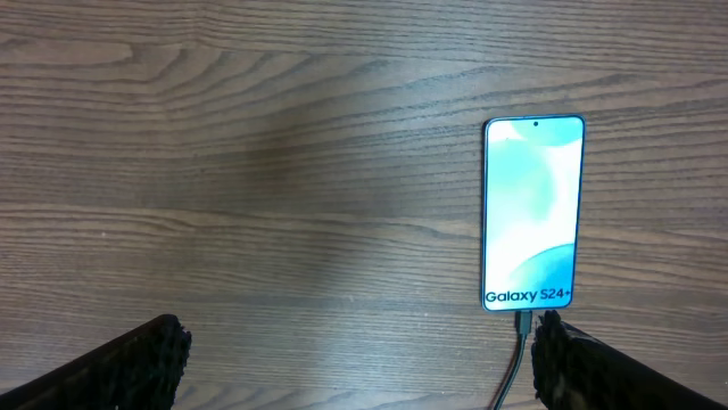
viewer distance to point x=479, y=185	292 mm
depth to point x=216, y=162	286 mm
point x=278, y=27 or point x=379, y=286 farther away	point x=379, y=286
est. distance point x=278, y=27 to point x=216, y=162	110 mm
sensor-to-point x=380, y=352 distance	323 mm
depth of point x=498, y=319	318 mm
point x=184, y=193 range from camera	291 mm
